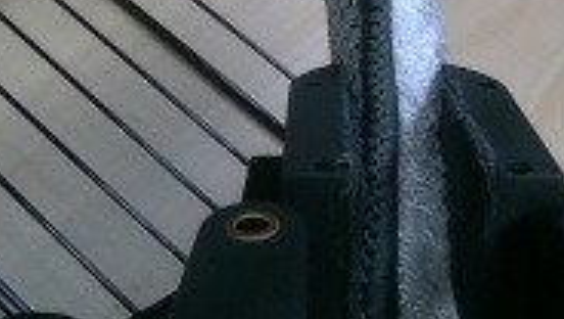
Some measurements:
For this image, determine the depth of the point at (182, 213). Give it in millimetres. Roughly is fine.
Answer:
Around 233 millimeters.
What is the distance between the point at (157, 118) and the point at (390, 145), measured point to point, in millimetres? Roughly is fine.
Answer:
Around 168 millimeters.
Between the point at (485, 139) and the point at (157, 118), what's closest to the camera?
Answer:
The point at (485, 139).
